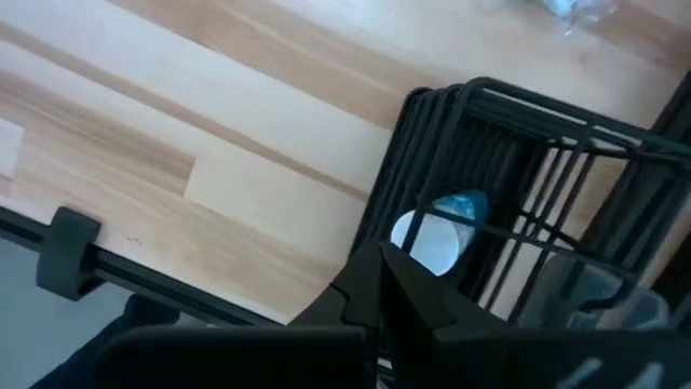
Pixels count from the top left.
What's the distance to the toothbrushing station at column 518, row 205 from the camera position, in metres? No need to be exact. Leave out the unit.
0.19
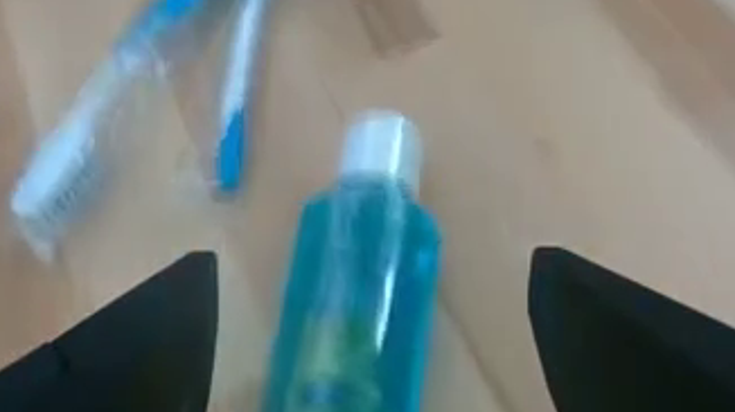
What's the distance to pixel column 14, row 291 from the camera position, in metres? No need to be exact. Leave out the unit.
0.19
